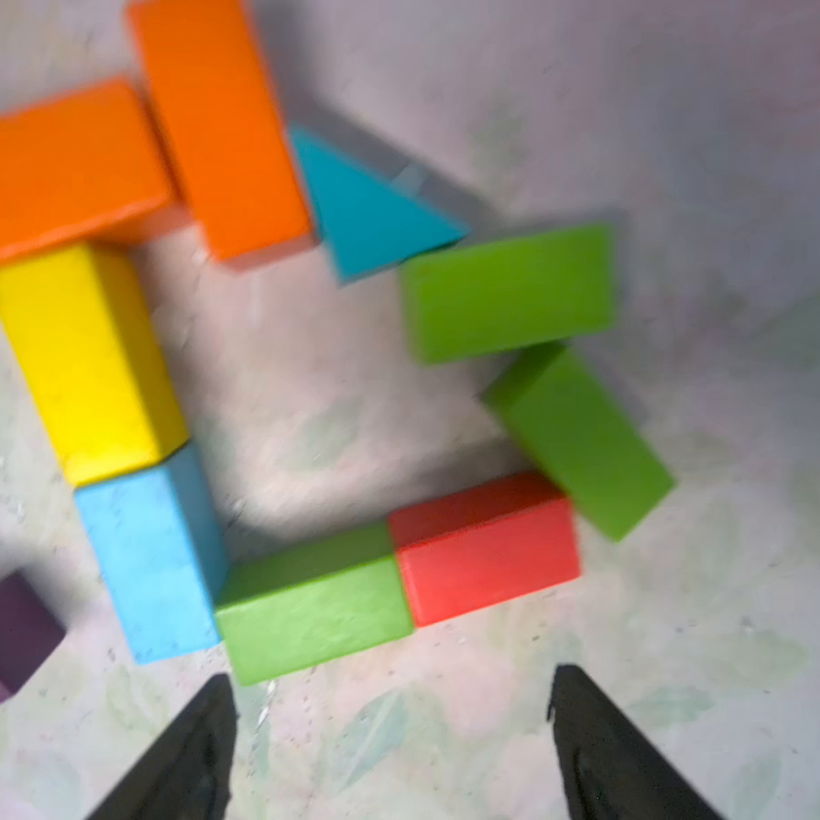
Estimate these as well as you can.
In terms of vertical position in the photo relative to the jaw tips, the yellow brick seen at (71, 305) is further up.
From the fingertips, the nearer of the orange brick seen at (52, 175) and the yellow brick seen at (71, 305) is the yellow brick.
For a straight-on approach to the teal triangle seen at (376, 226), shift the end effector 2 millimetres to the left and 75 millimetres up.
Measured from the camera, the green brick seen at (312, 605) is 152 millimetres away.
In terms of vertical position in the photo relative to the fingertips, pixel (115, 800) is further down.
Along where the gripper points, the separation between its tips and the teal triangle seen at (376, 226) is 74 millimetres.
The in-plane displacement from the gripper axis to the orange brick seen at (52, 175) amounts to 85 millimetres to the left and 87 millimetres up.
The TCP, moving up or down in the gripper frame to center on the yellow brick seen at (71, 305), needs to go 58 millimetres up.
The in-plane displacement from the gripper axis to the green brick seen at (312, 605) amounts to 23 millimetres to the left and 31 millimetres down.
